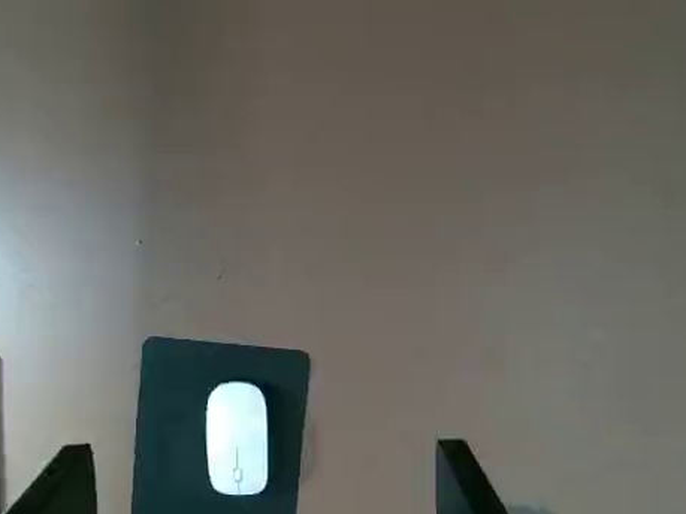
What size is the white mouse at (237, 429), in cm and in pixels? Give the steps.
Actual span: about 10.8 cm
Edges: (237, 381), (237, 495)
Span in pixels = 495 - 381 = 114 px
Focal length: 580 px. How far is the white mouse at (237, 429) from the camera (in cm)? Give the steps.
Distance = focal length * actual span / span in pixels = 580 * 10.8 / 114 = 54.9 cm
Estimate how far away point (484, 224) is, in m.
0.549
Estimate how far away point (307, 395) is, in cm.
56.4
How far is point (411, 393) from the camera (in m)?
0.562
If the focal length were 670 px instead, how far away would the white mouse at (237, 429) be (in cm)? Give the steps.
Distance = focal length * actual span / span in pixels = 670 * 10.8 / 114 = 63.5 cm
